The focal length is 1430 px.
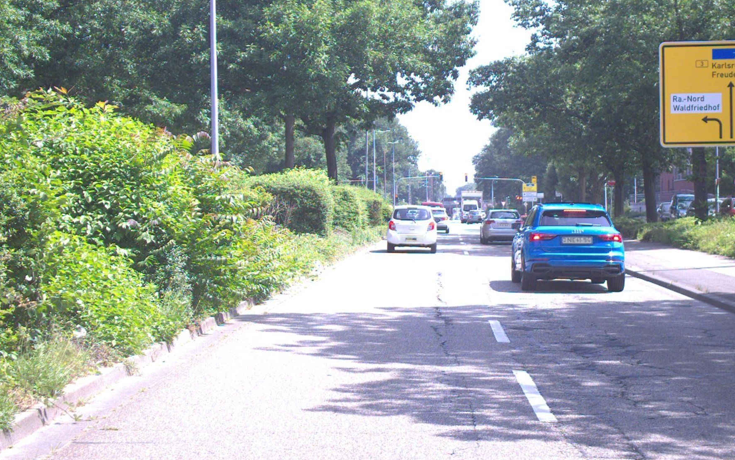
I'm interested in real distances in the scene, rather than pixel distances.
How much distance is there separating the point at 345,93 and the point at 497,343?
127ft

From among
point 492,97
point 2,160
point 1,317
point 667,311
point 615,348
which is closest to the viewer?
point 1,317

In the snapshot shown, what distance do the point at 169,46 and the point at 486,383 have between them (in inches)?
1471

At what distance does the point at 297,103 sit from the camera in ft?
150

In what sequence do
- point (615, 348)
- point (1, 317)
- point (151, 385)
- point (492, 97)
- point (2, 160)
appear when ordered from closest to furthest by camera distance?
point (1, 317)
point (2, 160)
point (151, 385)
point (615, 348)
point (492, 97)

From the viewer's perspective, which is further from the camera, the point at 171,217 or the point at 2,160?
the point at 171,217

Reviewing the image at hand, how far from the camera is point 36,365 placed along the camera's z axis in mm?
10345

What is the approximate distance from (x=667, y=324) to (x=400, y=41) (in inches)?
1351

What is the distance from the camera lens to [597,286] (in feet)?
87.0

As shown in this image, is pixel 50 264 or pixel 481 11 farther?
pixel 481 11

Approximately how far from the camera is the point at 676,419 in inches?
411

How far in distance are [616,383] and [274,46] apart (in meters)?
35.8

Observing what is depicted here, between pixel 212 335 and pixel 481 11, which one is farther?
pixel 481 11

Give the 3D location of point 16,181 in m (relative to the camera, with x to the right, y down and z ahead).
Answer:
(-2.64, -0.36, 10.77)

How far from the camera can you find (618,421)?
10.3 metres

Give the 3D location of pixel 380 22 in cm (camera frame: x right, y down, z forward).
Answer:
(42, -661, 4575)

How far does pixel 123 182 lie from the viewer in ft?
52.0

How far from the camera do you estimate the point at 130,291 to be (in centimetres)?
1344

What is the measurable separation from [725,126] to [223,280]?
60.0 feet

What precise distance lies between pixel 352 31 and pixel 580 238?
23.8m

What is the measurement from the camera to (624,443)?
9436 millimetres

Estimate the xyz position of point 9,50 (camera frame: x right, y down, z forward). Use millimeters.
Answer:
(-10070, -5009, 40206)

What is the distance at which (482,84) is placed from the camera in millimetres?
62262
